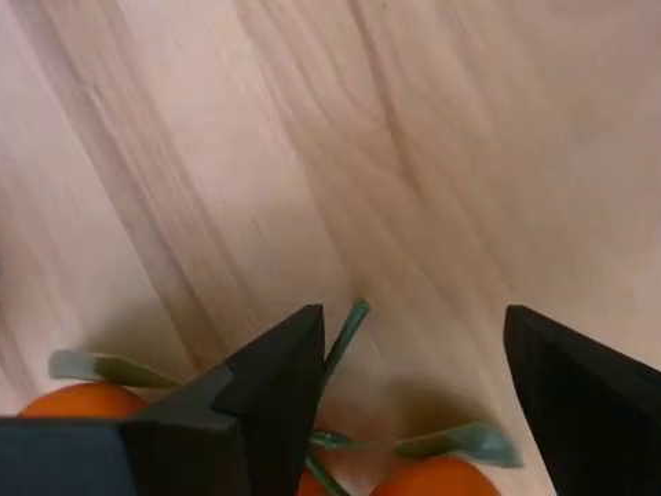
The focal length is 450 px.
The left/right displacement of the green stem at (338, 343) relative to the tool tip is 0.8in to the left.
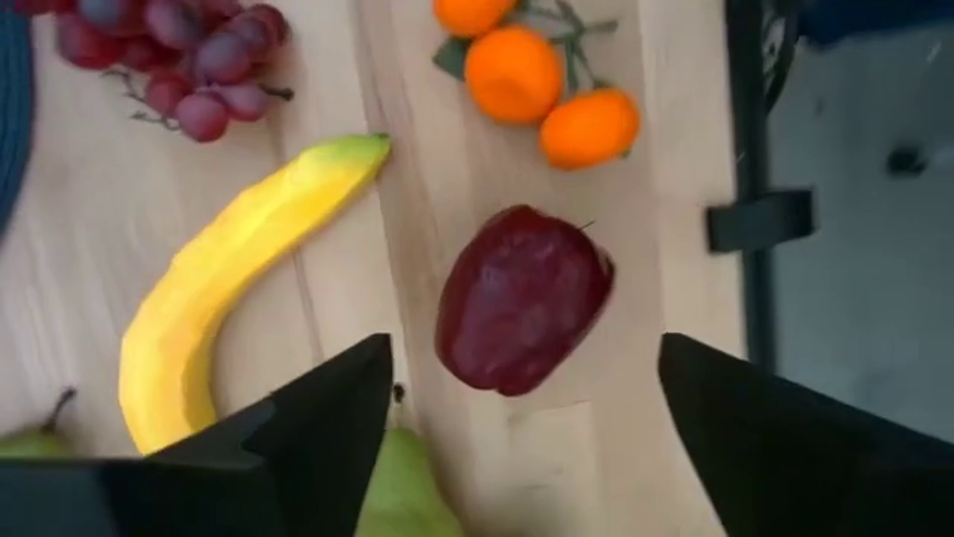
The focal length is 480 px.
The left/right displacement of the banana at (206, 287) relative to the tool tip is 5.1in to the left.
